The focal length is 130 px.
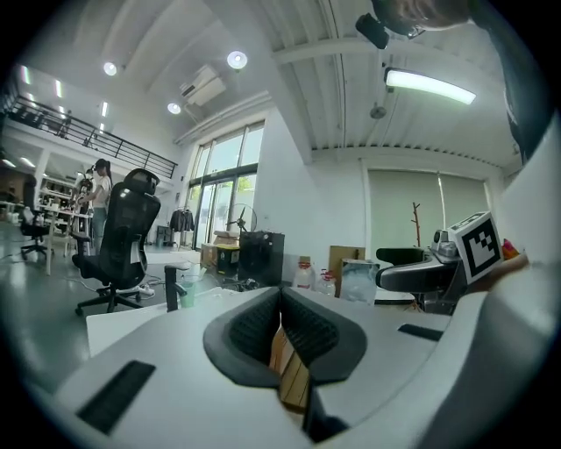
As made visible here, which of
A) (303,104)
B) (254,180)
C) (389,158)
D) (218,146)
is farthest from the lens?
(218,146)

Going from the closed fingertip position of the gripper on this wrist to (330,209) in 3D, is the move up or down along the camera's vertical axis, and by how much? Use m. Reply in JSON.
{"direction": "up", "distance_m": 0.356}

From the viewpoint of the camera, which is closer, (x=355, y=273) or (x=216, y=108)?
(x=355, y=273)

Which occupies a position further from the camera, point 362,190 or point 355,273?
point 362,190

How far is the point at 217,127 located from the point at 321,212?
530.7 centimetres

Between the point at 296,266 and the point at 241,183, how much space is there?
2950 mm

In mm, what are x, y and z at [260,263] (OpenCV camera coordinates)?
(-328, 628, 2046)

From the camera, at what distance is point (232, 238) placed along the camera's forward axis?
3.184 meters

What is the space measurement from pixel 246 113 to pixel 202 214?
4.044m

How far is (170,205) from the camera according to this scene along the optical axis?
493.7 cm

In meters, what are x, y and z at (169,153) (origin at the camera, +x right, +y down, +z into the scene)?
(-5.350, -3.374, 4.788)

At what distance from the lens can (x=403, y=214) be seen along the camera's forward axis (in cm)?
208.4

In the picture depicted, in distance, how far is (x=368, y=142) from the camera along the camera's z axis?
2.151 meters

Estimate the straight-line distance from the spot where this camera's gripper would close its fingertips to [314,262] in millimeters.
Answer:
2600

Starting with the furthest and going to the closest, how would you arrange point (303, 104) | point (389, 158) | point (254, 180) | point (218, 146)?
point (218, 146) > point (254, 180) > point (389, 158) > point (303, 104)

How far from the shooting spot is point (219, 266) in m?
2.476

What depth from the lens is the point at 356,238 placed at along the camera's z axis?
232.3 centimetres

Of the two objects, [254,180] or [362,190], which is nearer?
[362,190]

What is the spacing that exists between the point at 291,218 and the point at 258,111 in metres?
3.995

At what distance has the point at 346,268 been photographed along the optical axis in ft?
5.859

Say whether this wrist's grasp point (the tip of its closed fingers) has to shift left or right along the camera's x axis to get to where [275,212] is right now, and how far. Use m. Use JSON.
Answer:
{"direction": "left", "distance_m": 0.137}

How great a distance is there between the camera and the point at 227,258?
7.969 ft

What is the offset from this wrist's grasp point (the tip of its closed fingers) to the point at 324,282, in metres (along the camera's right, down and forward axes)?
(0.608, 0.781, 1.633)

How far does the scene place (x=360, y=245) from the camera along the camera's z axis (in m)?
2.280

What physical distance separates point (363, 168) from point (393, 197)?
850 millimetres

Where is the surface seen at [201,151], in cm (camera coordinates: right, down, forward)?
(-378.2, -344.8, 523.6)

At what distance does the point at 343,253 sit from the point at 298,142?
2.215 meters
